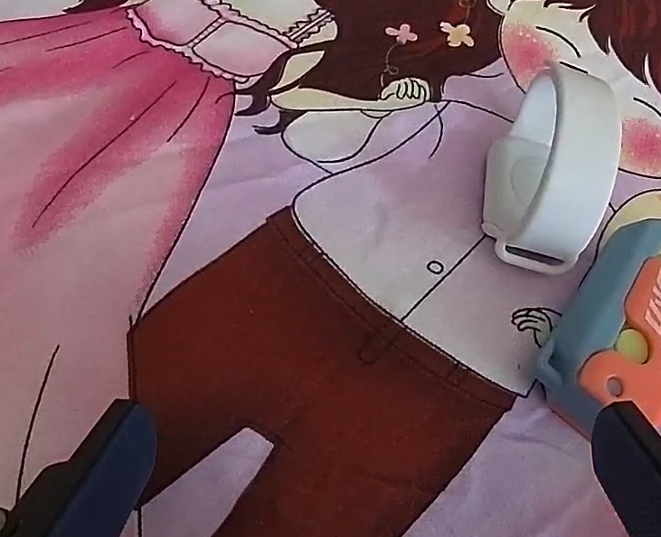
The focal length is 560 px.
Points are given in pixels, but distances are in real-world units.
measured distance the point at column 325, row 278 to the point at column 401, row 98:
0.07m
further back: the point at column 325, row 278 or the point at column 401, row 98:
The point at column 401, row 98
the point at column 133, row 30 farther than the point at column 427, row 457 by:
0.04m
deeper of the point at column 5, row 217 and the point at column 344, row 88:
The point at column 344, row 88
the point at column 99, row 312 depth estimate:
0.13m
